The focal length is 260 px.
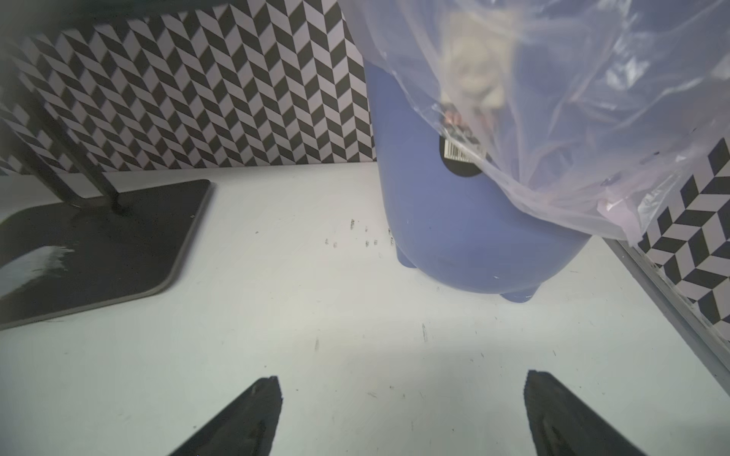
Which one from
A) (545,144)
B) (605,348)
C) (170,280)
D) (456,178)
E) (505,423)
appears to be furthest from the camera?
(170,280)

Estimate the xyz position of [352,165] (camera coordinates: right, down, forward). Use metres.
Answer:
(-0.043, -0.116, 0.449)

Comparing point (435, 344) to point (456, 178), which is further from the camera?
point (435, 344)

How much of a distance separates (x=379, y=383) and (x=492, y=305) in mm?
123

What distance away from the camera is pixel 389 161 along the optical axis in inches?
6.88

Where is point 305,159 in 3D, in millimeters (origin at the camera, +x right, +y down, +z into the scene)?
(-134, -134, 478)

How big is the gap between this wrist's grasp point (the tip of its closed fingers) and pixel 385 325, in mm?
132

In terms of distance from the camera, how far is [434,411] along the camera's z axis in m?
0.18

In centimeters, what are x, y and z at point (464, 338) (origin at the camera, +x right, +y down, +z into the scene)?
(7.3, 8.0, 21.5)

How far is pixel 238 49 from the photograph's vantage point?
1.205 ft

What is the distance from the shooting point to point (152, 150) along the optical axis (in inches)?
17.62

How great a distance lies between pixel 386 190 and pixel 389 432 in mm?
157

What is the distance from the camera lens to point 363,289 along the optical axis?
252 mm

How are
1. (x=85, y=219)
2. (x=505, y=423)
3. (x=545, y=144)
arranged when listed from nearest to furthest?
(x=545, y=144) → (x=505, y=423) → (x=85, y=219)

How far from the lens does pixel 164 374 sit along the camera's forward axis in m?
0.20

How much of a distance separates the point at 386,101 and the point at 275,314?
0.19 m

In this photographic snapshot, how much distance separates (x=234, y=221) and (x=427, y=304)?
0.892ft

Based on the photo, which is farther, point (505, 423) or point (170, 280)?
point (170, 280)

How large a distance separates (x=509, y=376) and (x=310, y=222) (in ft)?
0.85

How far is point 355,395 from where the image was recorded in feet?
0.61

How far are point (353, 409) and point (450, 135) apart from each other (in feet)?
0.58

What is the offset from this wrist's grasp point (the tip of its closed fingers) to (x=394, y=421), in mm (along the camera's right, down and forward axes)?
(11, 68, 78)

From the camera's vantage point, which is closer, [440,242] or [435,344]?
[440,242]

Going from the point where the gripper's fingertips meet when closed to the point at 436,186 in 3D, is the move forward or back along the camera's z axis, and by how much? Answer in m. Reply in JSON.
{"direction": "forward", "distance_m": 0.064}

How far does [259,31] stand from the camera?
0.36m

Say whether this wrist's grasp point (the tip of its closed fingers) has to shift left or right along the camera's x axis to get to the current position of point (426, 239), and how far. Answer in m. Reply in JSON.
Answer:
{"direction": "right", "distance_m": 0.036}

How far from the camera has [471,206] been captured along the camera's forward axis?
0.516ft
